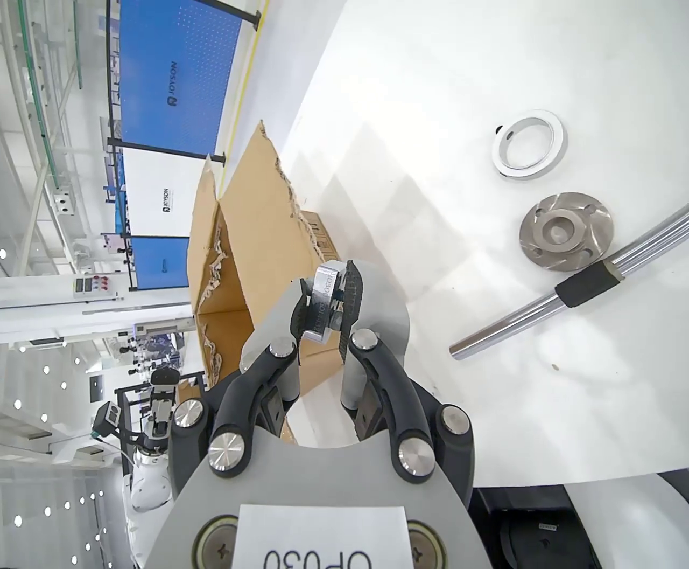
Q: At what distance from the camera does the rod at (539, 311) appear?
A: 18.5 centimeters.
Q: Estimate the camera's range to the flanged disc at (564, 231).
A: 16.5 centimeters.
Q: Work out how far the flanged disc at (564, 231) is from the rod at (539, 311).
A: 6.1 centimeters.
Q: i need the depth for the spot at (230, 272)
A: 46.3 centimeters.
Q: Depth estimate for the spot at (482, 144), please.
A: 22.0 centimeters.
Q: Tell me how far it is between the spot at (441, 437) and the spot at (391, 218).
A: 27.6 centimeters.
Q: How far into the scene is the spot at (441, 437), counting from the camera?
A: 6.5 centimeters.
Q: Can you tell how far the spot at (391, 218) is from the camera?
A: 31.3 centimeters.
